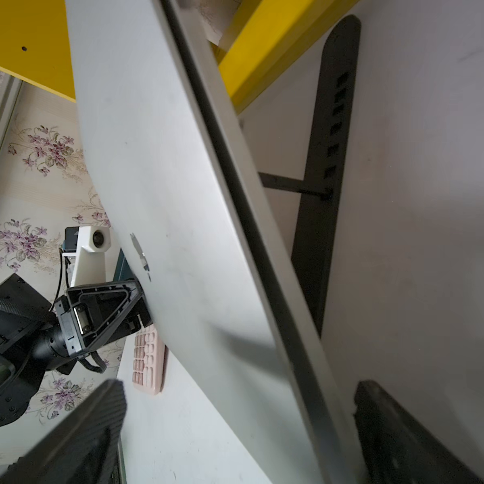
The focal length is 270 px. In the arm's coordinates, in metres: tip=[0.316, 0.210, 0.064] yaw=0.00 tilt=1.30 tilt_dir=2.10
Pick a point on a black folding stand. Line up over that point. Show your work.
Black folding stand: pixel (333, 125)
Where the gripper would land: (354, 399)
Error right in the image ≈ 0.027 m, after correcting for the viewing angle (in raw pixels, the point is left of the landing spot)
Error up in the image ≈ 0.134 m
Image right, in the arm's axes = (cos(yaw), sin(yaw)) = (cos(0.00), sin(0.00)) = (1.000, 0.000)
Image up, in the arm's axes = (-sin(yaw), cos(yaw)) = (0.000, 1.000)
Move = error right * image right + error up * image up = 0.027 * (1.000, 0.000) + 0.134 * (0.000, 1.000) = (0.027, 0.134) m
Target = tip + move = (0.316, 0.210) + (0.027, 0.134) = (0.343, 0.344) m
Distance to move = sqrt(0.027^2 + 0.134^2) = 0.137 m
Lined up to begin with (within 0.02 m)? 0.137 >= 0.02, so no
